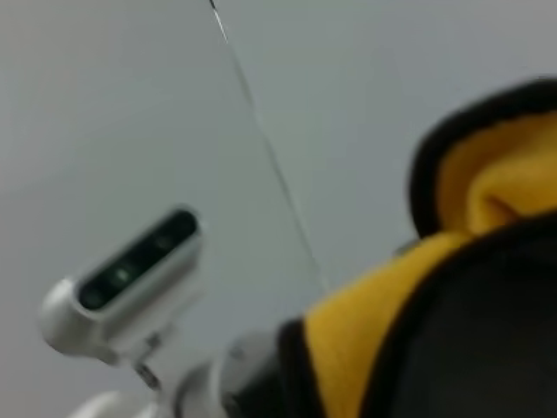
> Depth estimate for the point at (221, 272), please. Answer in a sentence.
From the lens, the point at (221, 272) is about 26.2 inches away.
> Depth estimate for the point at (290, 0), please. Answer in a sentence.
From the lens, the point at (290, 0) is about 29.4 inches away.
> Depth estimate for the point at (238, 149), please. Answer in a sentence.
From the lens, the point at (238, 149) is about 27.6 inches away.
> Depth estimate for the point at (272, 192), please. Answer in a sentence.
From the lens, the point at (272, 192) is about 27.1 inches away.
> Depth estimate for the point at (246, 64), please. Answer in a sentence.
From the lens, the point at (246, 64) is about 28.6 inches away.
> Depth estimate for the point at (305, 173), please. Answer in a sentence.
From the lens, the point at (305, 173) is about 27.3 inches away.
